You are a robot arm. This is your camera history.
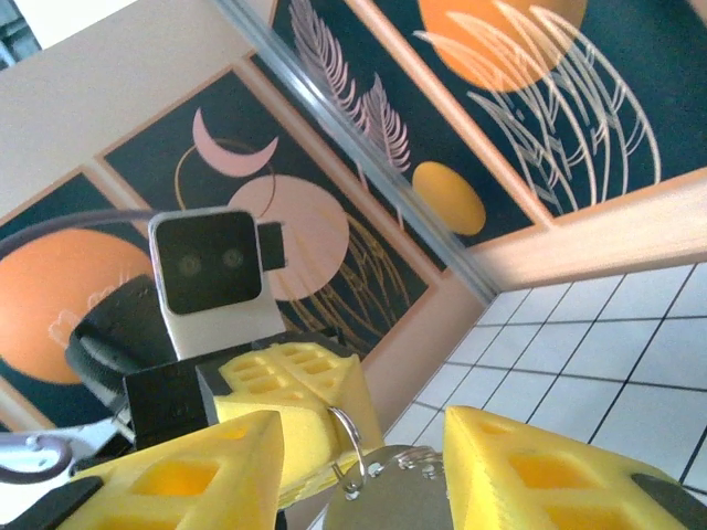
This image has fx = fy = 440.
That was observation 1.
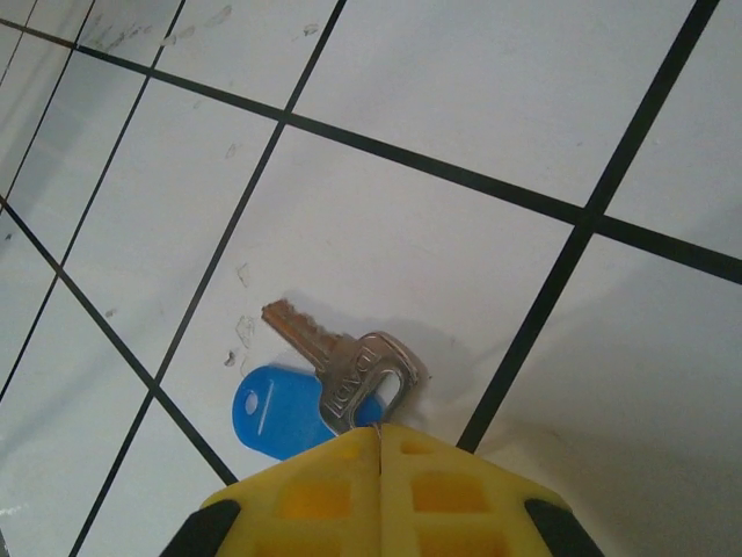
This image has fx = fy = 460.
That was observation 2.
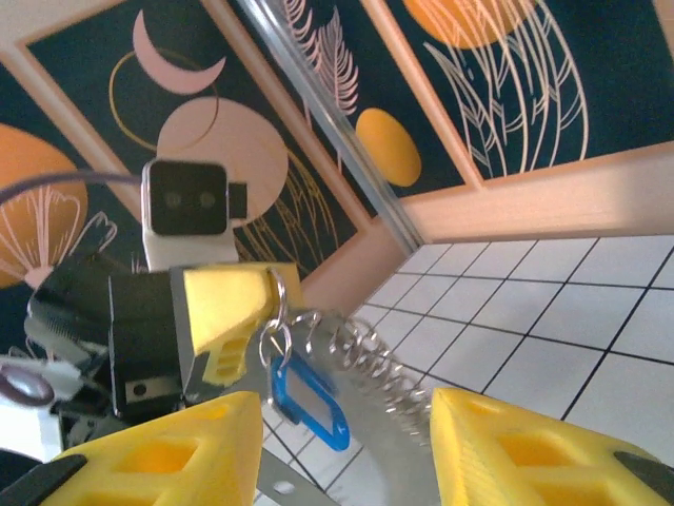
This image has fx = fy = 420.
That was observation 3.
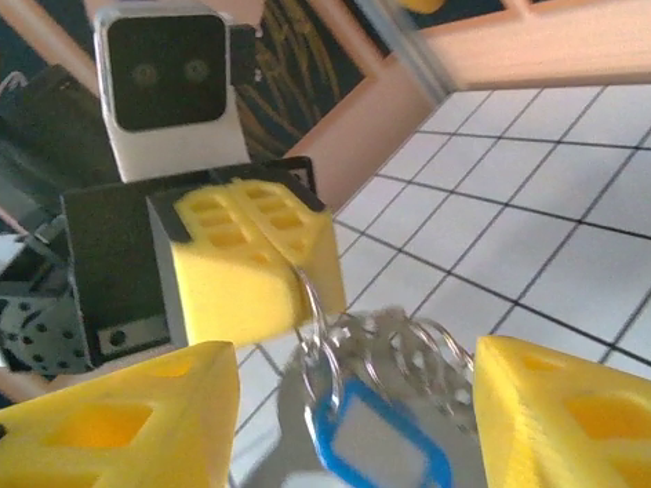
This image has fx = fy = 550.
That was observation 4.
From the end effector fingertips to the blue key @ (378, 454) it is 5 cm.
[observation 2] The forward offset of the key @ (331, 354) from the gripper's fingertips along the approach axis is 3 cm.
